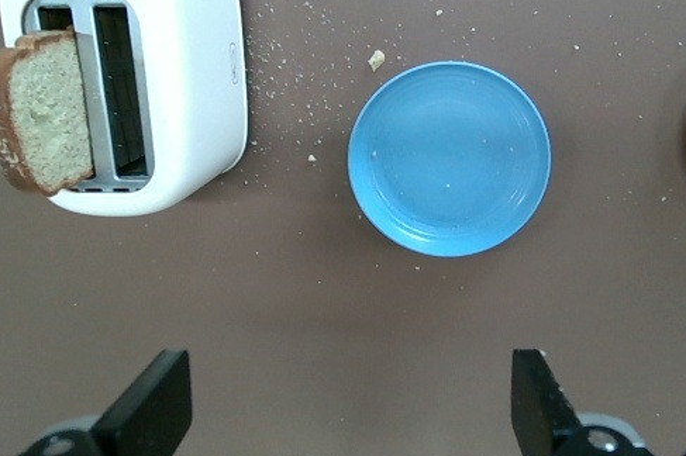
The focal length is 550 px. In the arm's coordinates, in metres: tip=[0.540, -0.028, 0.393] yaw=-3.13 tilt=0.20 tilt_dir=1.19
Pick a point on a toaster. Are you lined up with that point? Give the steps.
Toaster: at (179, 65)
Spot straight below the gripper: (406, 112)
Gap right in the picture ≈ -0.161 m
Gap up in the picture ≈ 0.064 m
Picture right, in the arm's axes = (cos(yaw), sin(yaw)) = (cos(-3.13), sin(-3.13)) = (-1.000, -0.012)
Picture up, in the arm's axes = (-sin(yaw), cos(yaw)) = (0.012, -1.000)
Move = gap right × picture right + gap up × picture up = -0.161 × (-1.000, -0.012) + 0.064 × (0.012, -1.000) = (0.162, -0.062) m
New position = tip + move = (0.540, -0.028) + (0.162, -0.062) = (0.702, -0.090) m
Distance to move = √(0.162² + (-0.062)²) = 0.173 m
Lined up (within 0.02 m)? 0.173 ≥ 0.02, so no
